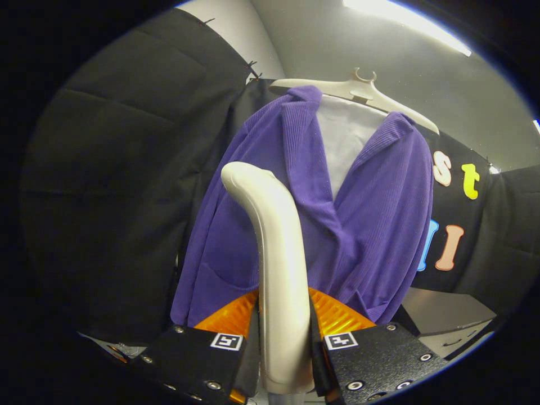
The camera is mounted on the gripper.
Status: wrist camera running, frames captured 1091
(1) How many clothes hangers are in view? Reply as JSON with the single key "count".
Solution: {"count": 1}
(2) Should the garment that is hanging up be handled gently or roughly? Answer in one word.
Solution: Gently
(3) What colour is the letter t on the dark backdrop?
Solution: Yellow-green
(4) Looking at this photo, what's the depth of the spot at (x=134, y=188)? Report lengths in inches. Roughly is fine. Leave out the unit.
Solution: 22
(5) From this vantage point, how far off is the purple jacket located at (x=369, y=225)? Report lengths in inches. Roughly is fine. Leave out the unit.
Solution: 9
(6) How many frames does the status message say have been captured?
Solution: 1091 frames
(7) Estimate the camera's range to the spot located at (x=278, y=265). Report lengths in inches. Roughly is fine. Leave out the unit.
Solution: 4
